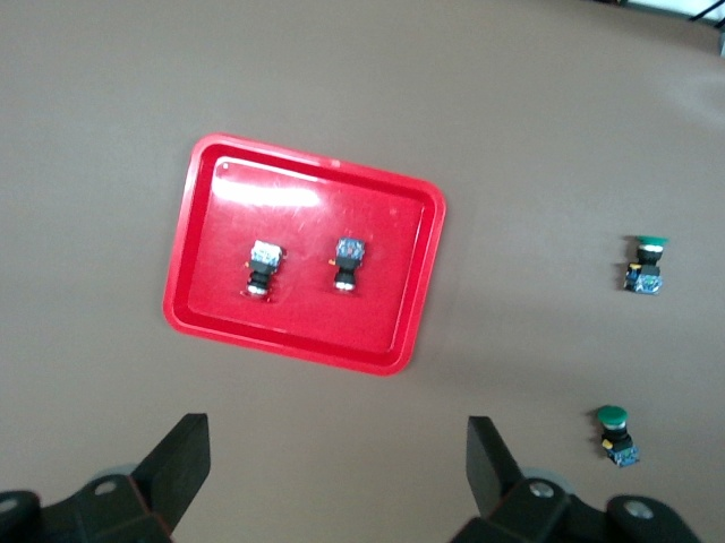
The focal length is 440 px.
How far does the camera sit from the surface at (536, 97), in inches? 23.3 in
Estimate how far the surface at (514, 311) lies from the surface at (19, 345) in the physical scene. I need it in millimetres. 686 mm
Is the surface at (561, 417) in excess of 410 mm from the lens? yes
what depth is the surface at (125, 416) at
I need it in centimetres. 61.1 cm
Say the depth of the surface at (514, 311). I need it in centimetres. 61.9 cm
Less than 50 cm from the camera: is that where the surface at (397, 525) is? no
